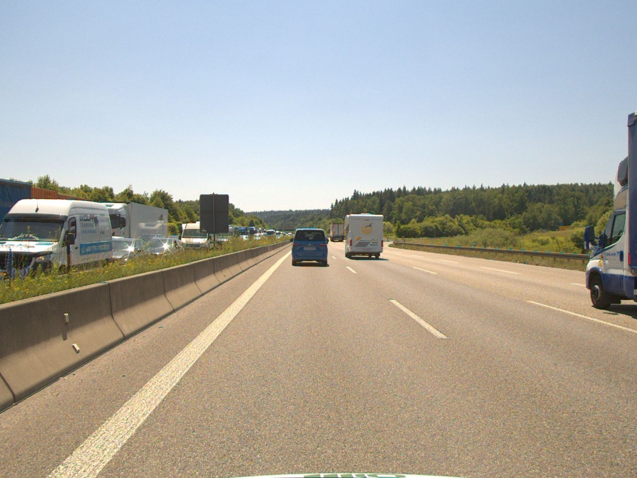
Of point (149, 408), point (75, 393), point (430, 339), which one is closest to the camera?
point (149, 408)

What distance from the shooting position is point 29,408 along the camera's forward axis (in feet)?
18.0

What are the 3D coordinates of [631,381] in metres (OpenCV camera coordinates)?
(3.29, 1.43, 6.77)

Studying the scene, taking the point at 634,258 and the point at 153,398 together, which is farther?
the point at 634,258

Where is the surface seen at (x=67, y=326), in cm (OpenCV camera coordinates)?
(-288, 96, 738)

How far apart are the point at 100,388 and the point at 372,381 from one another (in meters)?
2.68

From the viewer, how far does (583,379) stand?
6.87 metres

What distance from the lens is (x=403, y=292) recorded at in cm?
1694

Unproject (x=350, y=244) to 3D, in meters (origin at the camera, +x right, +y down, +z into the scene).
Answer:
(2.20, 0.39, 44.30)

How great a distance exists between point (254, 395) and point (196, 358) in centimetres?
196

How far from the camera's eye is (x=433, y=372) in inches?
279

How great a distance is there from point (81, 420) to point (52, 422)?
22cm

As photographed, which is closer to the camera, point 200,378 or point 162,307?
point 200,378

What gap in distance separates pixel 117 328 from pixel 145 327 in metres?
1.30

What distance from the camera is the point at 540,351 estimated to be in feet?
27.8

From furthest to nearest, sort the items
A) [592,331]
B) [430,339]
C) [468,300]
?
[468,300] → [592,331] → [430,339]

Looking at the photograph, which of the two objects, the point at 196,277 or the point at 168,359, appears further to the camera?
the point at 196,277

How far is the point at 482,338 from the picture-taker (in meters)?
9.58

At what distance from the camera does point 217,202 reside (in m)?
28.2

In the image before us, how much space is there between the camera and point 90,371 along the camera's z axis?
6912 millimetres

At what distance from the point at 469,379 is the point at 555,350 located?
235cm

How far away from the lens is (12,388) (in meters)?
5.68

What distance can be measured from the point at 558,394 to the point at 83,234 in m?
16.2
